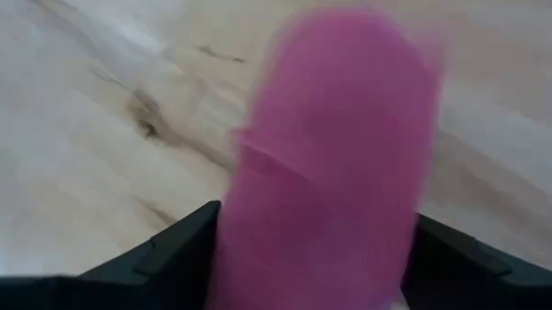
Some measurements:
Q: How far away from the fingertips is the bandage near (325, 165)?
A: The distance from the fingertips to the bandage near (325, 165) is 2.6 cm.
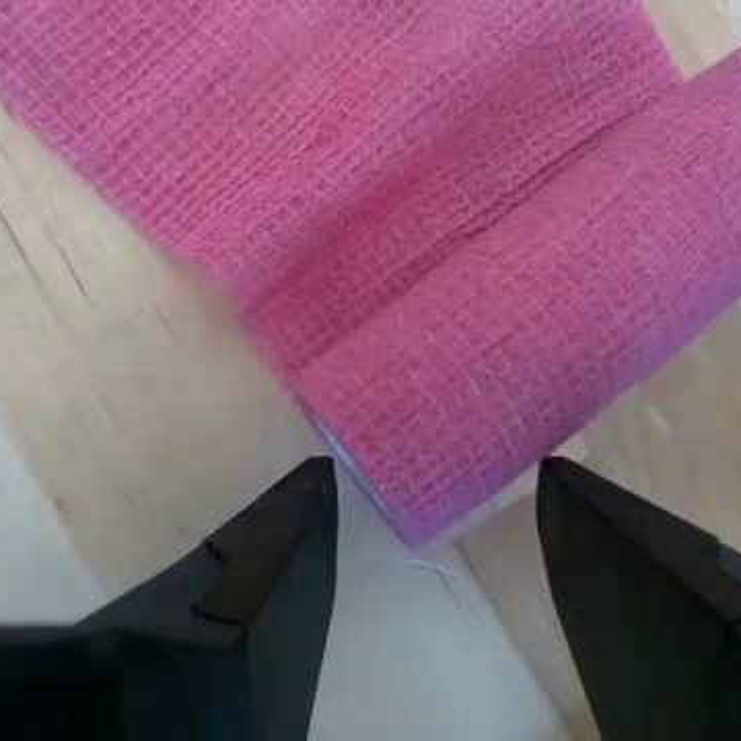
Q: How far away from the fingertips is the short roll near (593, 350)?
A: The distance from the fingertips to the short roll near (593, 350) is 3.2 cm.
